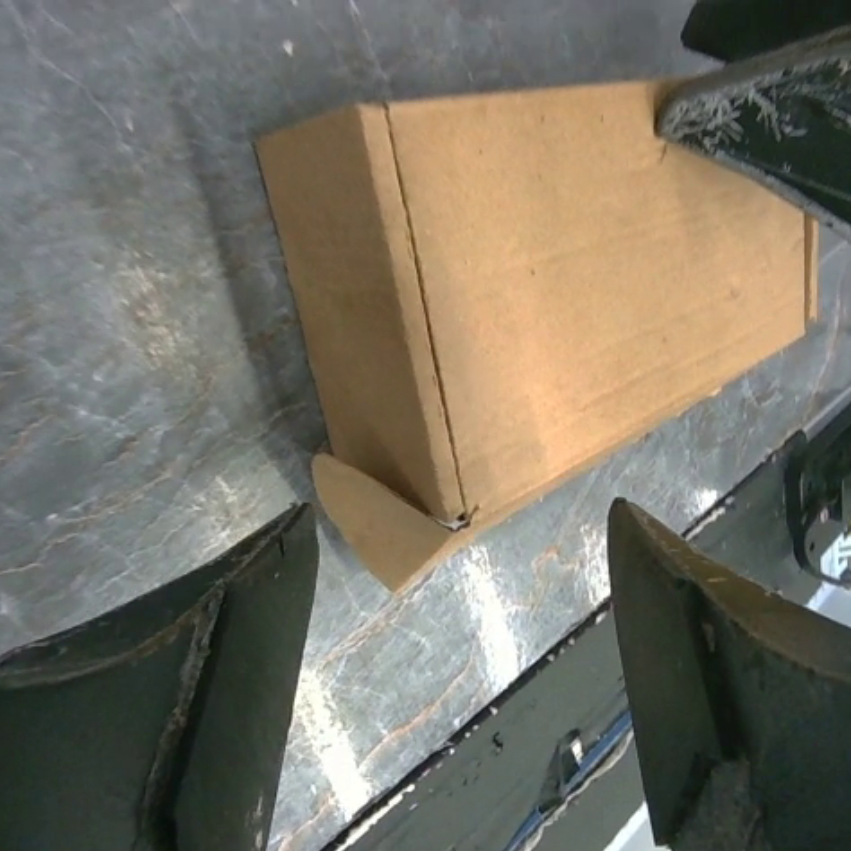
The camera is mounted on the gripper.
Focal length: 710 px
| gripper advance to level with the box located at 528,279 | 5.3 centimetres. |
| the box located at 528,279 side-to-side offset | 1.6 centimetres right. |
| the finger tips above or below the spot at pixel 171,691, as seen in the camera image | Above. |
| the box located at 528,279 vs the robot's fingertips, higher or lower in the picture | Higher. |
